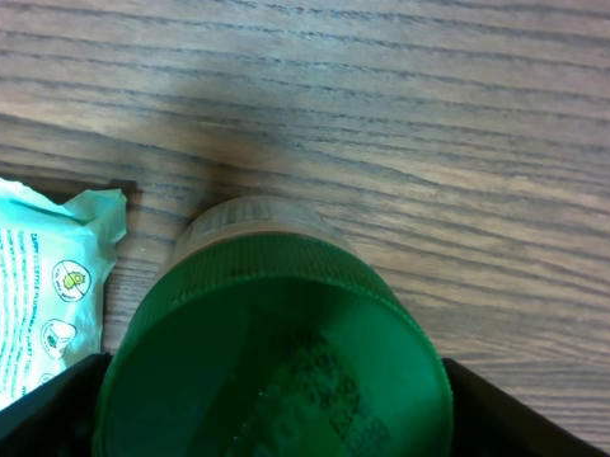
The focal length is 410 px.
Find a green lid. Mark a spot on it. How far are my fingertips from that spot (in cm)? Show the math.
Where the fingertips would meet: pixel (274, 378), depth ≈ 9.5 cm
Green lid: pixel (276, 362), depth ≈ 6.8 cm
Forward = object depth - fingertip depth = 6.8 - 9.5 = -2.7 cm
Right of the fingertips ≈ 0.0 cm
Down from the fingertips ≈ -1.2 cm
Total distance = √(forward² + right² + down²) = √((-2.7)² + 0.0² + (-1.2)²) = 3.0 cm
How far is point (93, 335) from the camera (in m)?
0.139
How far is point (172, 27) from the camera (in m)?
0.133
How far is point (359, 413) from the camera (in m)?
0.071
